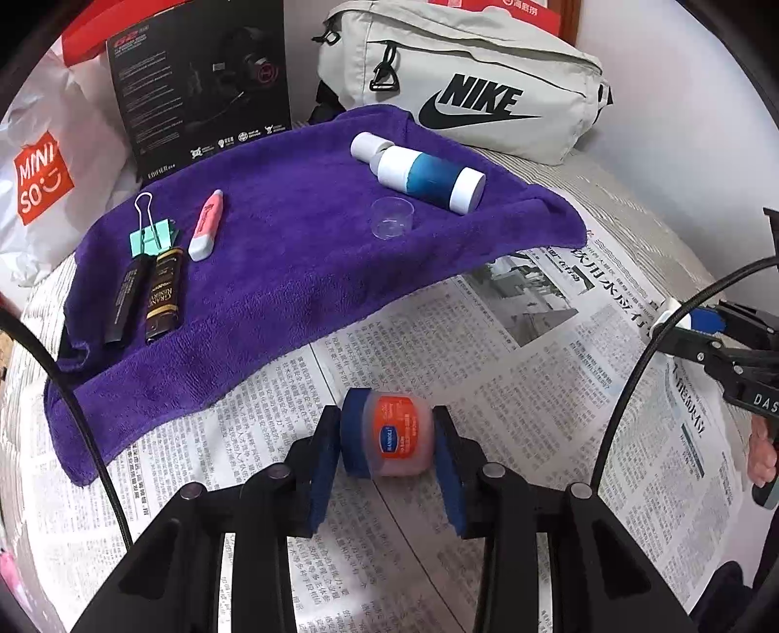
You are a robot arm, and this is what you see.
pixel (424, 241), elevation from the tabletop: 36 millimeters
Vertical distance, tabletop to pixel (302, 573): 0 millimeters
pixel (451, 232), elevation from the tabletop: 36 millimeters
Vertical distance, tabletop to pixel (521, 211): 37 millimeters
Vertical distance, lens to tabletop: 126 millimeters
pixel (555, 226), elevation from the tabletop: 21 millimeters
